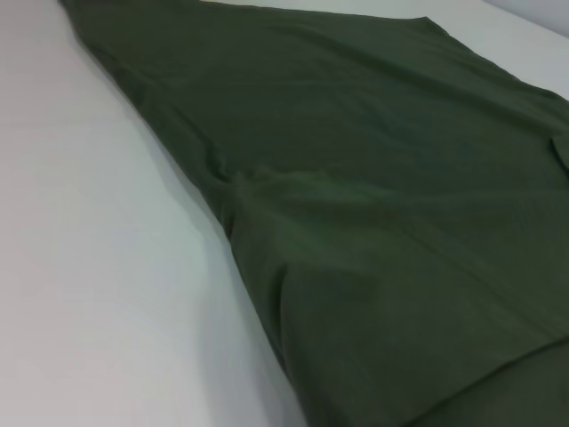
Q: depth of point (324, 260)
[1] 11.4 inches
[2] 24.1 inches
[3] 2.6 inches
[4] 5.4 inches
A: 1
Q: Less than 20 inches from the camera: is that where point (15, 82) is?
[1] No
[2] Yes
A: 2
Q: If I'm looking through this camera, how far away is point (180, 380)?
[1] 18.0 inches
[2] 8.8 inches
[3] 4.3 inches
[4] 2.1 inches
A: 2
Q: What is the direct line distance between point (354, 54) and point (336, 69)?
[1] 2.7 inches
[2] 1.7 inches
A: 1
Q: What's the distance from my viewpoint to point (340, 257)?
[1] 11.7 inches
[2] 5.2 inches
[3] 3.4 inches
[4] 7.8 inches
A: 1
Q: Point (206, 289) and point (336, 69): which one is nearer to the camera?
[1] point (336, 69)
[2] point (206, 289)
A: 2
Q: What's the range from the camera to point (354, 54)?
[1] 47.7 inches
[2] 170.3 inches
[3] 90.1 inches
[4] 25.2 inches
A: 4
Q: Compute the norm of the vector from point (340, 257) to point (324, 260).
A: 0.4 inches
